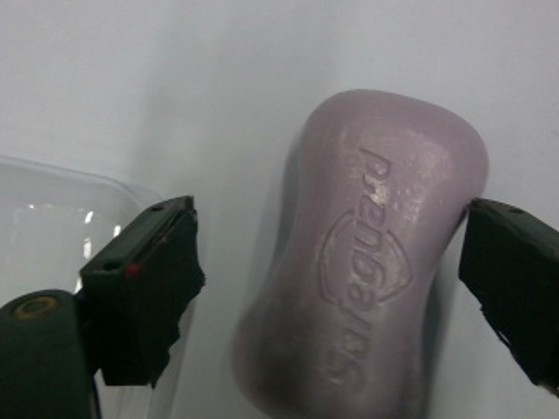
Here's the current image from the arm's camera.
- depth reading for the surface at x=528, y=301: 6.9 cm
- straight-line distance the surface at x=441, y=388 to the surface at x=434, y=334: 1.6 cm
- deeper of the surface at x=151, y=369 and the surface at x=441, y=388: the surface at x=441, y=388
